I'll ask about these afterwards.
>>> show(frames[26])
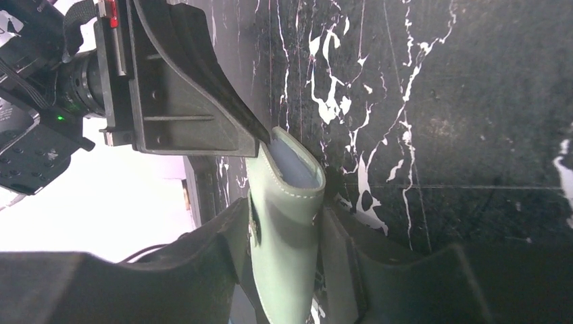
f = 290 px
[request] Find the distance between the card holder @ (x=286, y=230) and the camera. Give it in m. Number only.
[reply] 0.147
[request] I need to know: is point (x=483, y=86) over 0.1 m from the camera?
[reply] No.
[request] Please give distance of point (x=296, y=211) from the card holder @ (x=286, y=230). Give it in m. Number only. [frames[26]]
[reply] 0.015
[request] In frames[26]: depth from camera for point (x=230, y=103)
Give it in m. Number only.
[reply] 0.179
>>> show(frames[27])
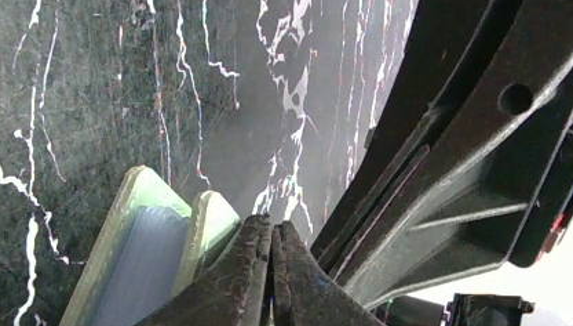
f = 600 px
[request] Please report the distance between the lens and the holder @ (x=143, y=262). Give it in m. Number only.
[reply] 0.131
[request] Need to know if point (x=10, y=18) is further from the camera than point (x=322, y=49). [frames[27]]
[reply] No.
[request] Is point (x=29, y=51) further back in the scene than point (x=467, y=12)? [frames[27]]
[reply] No.
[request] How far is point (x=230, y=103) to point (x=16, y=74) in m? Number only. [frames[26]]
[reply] 0.166
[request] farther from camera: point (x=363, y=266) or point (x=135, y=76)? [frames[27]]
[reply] point (x=363, y=266)
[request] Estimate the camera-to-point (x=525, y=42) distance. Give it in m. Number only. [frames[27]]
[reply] 0.161
